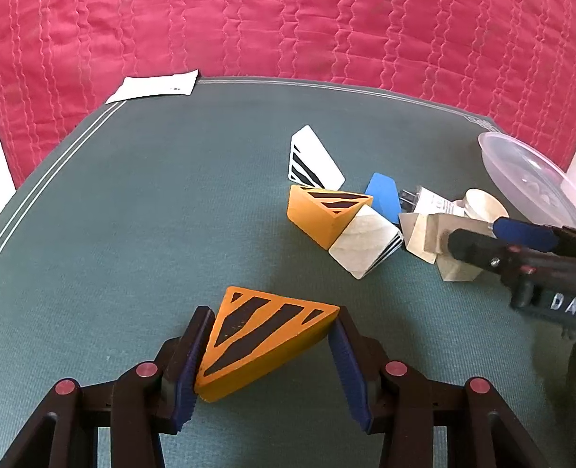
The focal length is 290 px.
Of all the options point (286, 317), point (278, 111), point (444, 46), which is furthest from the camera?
point (444, 46)

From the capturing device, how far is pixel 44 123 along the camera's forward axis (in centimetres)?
45.4

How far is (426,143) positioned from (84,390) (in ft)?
1.350

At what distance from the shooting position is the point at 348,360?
88 millimetres

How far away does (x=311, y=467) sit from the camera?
3.96 inches

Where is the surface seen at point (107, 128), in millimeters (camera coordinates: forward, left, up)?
(310, 232, 138)

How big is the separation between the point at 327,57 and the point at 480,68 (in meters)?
0.351

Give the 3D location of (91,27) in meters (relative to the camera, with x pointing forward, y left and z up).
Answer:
(0.353, 0.365, 0.395)

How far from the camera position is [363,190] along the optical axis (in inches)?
9.87

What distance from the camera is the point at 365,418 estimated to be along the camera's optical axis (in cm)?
6.6

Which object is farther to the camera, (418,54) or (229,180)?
(418,54)

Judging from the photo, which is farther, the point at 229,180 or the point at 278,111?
the point at 278,111

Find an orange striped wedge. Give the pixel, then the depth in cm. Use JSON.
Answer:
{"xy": [263, 340], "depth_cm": 9.3}

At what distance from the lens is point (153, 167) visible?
0.818ft

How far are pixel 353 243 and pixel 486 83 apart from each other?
613 mm

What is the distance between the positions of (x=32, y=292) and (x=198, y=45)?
0.472m

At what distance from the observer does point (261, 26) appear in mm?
416

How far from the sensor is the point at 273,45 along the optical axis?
17.42 inches
